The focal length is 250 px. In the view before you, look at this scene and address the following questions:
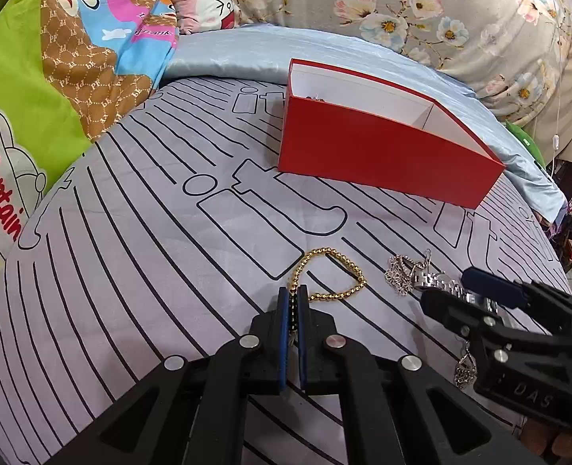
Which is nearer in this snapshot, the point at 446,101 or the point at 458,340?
the point at 458,340

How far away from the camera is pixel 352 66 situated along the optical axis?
1.414 ft

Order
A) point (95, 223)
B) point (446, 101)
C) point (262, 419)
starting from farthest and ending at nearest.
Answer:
1. point (446, 101)
2. point (95, 223)
3. point (262, 419)

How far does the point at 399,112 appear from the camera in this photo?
0.306 metres

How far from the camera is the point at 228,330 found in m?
0.112

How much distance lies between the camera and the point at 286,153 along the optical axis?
0.181 meters

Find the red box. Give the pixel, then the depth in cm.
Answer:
[380, 147], 17.1 cm

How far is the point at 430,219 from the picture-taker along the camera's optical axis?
0.189 metres

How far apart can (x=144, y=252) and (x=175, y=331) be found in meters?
0.053

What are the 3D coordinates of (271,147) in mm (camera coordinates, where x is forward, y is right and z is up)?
(218, -14, 79)

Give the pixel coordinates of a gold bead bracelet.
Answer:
(334, 276)

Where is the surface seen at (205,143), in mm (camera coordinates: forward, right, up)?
(208, -75, 82)

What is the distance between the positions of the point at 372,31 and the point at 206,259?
1.209 m

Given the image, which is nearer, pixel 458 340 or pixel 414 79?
pixel 458 340

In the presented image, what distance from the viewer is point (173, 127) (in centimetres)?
22.0

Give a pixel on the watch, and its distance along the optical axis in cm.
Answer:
(439, 280), 14.8 cm

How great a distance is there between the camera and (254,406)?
9.0 centimetres

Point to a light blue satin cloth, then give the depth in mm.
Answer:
[233, 58], 329 mm

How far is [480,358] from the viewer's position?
7.0cm

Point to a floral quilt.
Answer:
[451,16]

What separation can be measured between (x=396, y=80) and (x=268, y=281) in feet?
1.833
